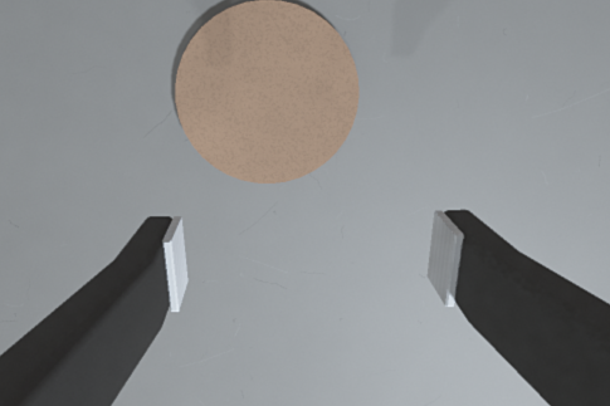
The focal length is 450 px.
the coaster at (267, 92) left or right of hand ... Left
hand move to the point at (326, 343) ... Right by 0.027 m / down by 0.135 m / forward by 0.120 m
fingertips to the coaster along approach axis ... 0.111 m
